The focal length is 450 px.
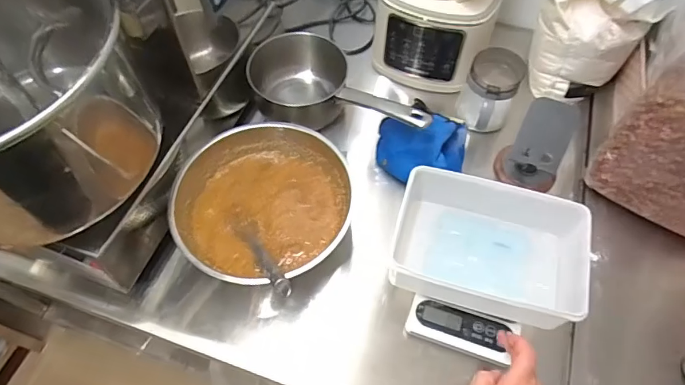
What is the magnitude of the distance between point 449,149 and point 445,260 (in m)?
0.183

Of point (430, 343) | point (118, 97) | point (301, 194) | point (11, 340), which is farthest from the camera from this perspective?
point (11, 340)

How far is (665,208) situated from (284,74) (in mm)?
607

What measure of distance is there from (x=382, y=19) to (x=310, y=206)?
325mm

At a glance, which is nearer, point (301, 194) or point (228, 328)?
point (228, 328)

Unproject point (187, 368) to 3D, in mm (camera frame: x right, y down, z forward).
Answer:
(-452, 513, 1301)

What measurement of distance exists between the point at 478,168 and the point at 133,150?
54.5cm

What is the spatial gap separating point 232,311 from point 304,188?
0.631 ft

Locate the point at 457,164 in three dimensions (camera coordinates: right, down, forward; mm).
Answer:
(176, -43, 682)

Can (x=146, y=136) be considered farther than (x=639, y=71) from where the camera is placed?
No

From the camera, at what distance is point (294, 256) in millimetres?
574

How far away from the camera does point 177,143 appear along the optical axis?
611 millimetres

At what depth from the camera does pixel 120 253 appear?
0.647 m

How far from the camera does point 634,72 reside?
0.696 m

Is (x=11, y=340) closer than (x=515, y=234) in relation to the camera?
No

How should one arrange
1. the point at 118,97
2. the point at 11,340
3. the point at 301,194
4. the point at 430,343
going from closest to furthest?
the point at 118,97, the point at 430,343, the point at 301,194, the point at 11,340

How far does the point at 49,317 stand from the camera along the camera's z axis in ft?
4.329

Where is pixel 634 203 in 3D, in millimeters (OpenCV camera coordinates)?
(410, 15, 628)

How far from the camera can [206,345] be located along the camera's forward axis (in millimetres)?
562

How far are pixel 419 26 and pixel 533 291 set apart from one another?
1.349 feet

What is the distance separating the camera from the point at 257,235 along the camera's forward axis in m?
0.591

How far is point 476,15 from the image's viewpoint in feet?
2.164

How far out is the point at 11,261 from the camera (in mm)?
626
